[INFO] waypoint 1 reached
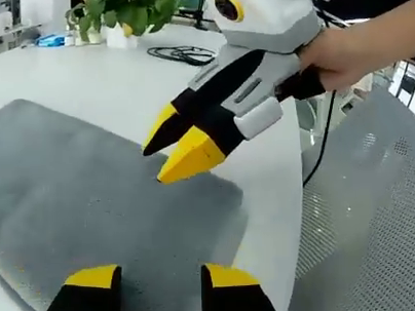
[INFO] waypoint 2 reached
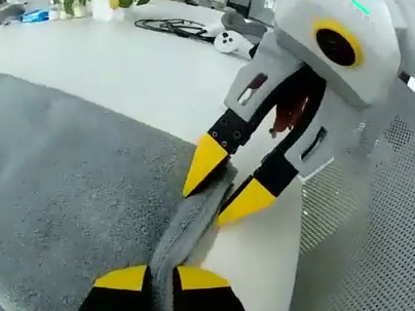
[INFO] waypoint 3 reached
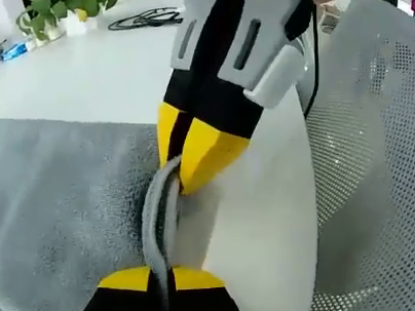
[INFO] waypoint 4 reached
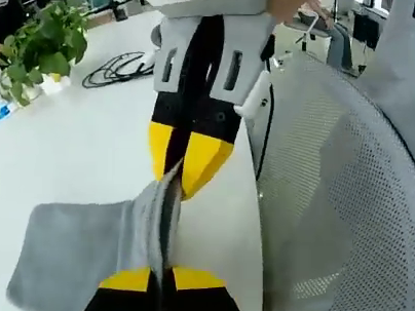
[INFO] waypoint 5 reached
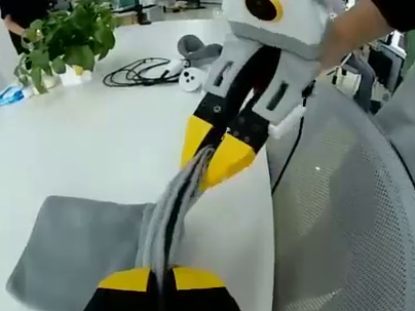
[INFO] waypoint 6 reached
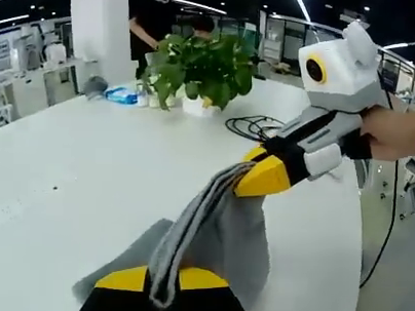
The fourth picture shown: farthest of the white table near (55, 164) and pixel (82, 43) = pixel (82, 43)
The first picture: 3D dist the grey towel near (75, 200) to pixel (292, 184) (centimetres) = 24
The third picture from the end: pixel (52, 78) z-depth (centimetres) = 53
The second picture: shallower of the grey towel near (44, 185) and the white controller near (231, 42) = grey towel
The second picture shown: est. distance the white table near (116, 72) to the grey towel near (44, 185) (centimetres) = 22
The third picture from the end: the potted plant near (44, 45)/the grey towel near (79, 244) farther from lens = potted plant
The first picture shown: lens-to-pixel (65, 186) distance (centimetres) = 17
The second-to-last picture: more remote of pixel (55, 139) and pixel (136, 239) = pixel (55, 139)
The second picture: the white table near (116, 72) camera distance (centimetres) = 28
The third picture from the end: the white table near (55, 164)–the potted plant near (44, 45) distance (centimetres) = 39
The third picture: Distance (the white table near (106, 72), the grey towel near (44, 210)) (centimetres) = 24
